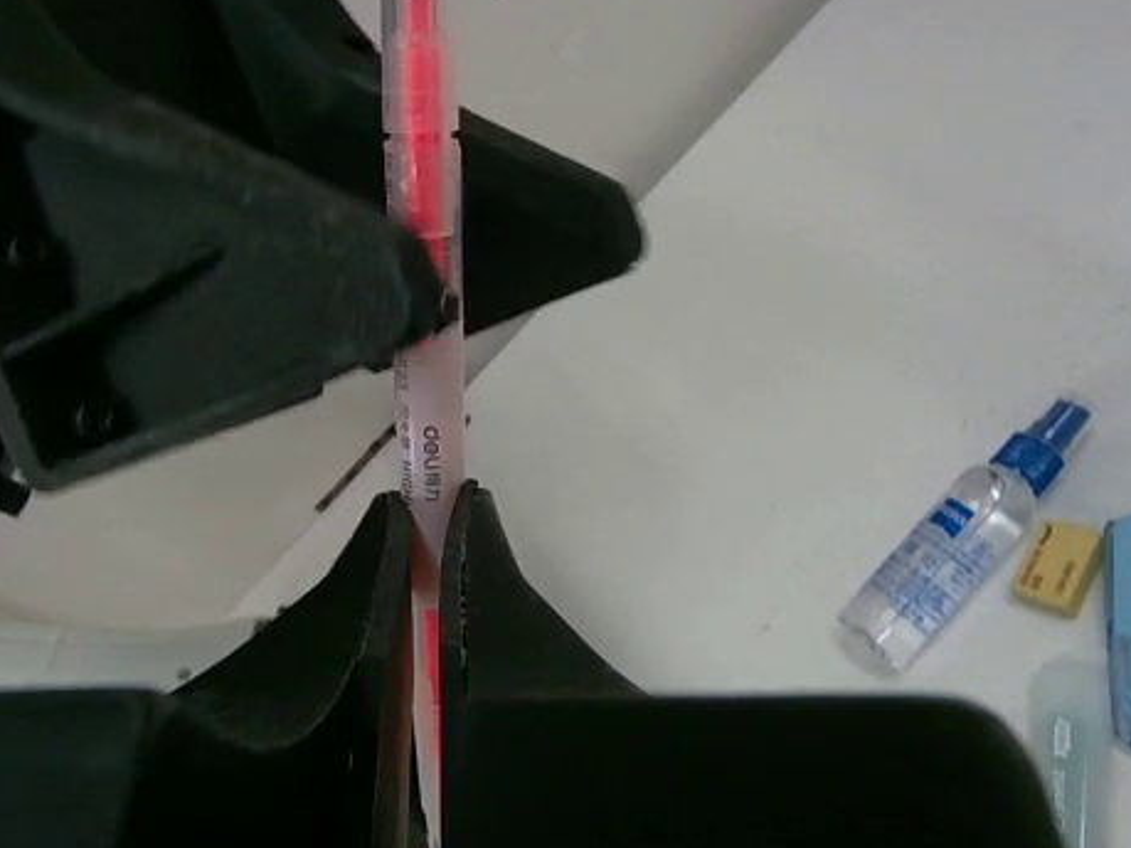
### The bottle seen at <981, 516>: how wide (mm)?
31 mm

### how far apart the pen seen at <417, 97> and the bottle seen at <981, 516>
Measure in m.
0.338 m

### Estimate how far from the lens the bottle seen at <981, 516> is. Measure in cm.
37.7 cm

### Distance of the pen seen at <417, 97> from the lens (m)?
0.123 m

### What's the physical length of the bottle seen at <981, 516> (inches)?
5.3 in

